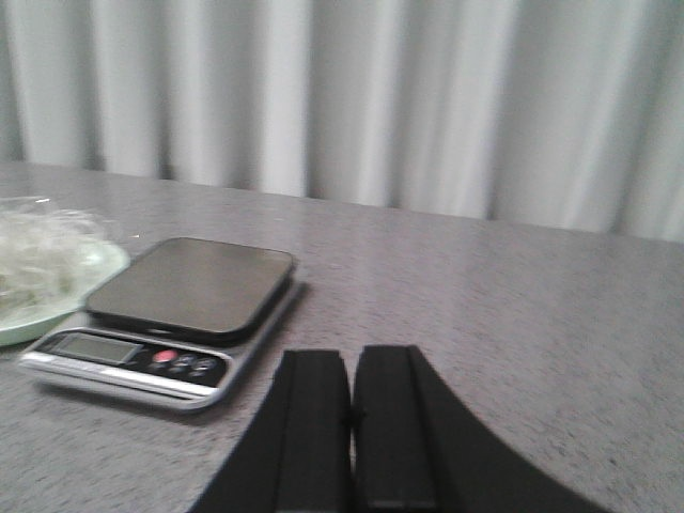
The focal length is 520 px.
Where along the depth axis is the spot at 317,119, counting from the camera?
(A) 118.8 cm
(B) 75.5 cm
B
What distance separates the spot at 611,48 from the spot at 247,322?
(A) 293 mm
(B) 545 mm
B
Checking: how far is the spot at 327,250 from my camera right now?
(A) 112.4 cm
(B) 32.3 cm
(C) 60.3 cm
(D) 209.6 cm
C
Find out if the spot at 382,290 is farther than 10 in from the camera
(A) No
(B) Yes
B
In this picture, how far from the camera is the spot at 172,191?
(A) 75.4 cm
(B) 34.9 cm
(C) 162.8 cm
A
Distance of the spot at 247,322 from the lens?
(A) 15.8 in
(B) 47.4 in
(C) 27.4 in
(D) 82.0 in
A
